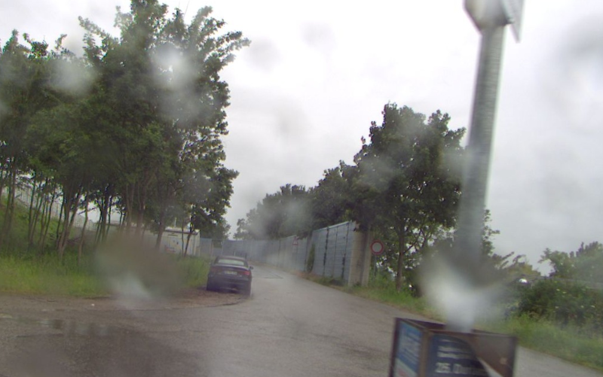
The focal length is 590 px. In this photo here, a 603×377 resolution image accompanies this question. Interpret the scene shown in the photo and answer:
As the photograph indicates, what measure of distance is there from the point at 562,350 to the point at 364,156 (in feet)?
72.2

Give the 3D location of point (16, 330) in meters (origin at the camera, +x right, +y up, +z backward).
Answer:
(-4.38, -2.07, -8.45)

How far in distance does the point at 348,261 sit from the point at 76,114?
26039mm

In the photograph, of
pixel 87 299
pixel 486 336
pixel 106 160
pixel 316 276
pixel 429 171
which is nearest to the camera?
pixel 486 336

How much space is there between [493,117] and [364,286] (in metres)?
33.7

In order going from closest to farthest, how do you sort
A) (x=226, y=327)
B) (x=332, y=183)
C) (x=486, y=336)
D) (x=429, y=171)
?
(x=486, y=336) → (x=226, y=327) → (x=429, y=171) → (x=332, y=183)

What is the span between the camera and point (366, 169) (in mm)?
33377

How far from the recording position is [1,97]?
21.1 meters

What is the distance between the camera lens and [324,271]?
49.2 metres

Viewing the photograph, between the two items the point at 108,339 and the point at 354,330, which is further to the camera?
the point at 354,330

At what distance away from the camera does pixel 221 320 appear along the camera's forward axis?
1326 centimetres

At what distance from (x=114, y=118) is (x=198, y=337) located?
971 cm

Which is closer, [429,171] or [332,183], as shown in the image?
[429,171]

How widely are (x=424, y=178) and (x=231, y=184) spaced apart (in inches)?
404

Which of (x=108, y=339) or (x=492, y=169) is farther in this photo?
(x=108, y=339)

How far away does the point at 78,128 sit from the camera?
18.0 metres

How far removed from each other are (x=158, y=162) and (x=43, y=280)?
5.24 metres

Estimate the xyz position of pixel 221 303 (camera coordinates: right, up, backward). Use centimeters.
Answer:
(-246, -339, -1771)

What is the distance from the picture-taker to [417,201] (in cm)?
3261

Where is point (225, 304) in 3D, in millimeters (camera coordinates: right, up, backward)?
(-2353, -3402, -17731)

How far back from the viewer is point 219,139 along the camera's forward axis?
33153mm

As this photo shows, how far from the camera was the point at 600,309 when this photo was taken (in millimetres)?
27460

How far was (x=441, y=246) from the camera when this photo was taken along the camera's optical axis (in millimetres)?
59218
